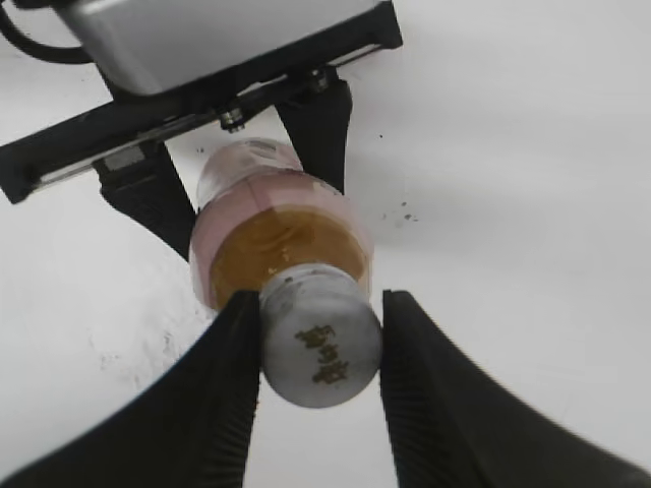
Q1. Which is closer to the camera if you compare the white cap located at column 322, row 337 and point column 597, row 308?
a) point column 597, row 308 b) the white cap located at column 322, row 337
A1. b

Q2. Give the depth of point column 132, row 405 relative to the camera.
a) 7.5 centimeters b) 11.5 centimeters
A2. a

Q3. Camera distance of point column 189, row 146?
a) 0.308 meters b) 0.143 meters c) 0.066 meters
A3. a

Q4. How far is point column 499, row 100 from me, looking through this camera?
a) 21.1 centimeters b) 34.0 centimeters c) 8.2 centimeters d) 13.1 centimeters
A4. b

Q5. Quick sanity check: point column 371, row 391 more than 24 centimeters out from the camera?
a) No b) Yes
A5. b

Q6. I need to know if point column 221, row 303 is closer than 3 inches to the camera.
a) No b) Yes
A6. a

